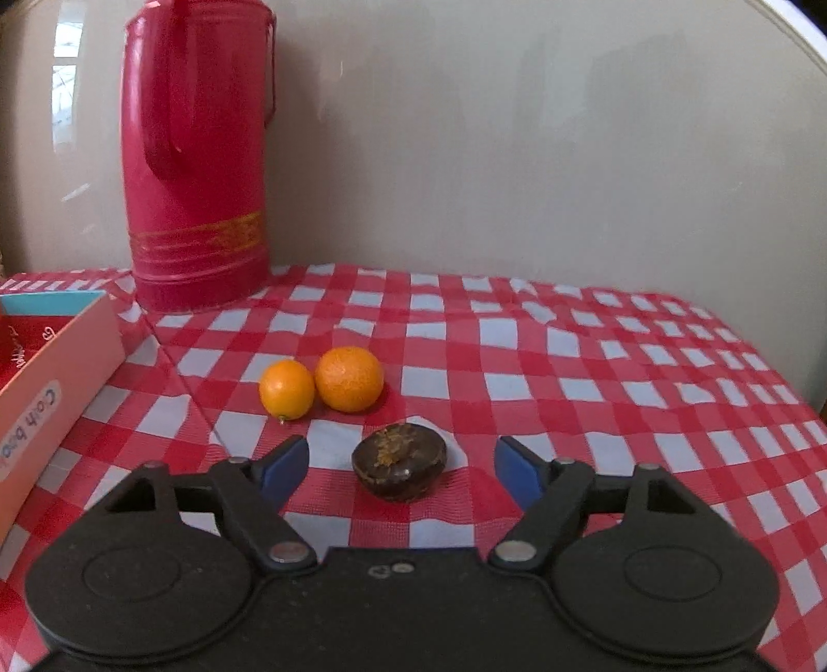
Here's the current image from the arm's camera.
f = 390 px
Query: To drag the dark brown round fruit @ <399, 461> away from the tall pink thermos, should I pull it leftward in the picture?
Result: no
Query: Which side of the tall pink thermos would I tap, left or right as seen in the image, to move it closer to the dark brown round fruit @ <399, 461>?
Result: left
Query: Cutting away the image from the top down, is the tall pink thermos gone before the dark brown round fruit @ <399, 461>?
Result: yes
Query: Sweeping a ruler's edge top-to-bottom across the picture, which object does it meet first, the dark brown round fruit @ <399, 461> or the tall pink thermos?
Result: the tall pink thermos
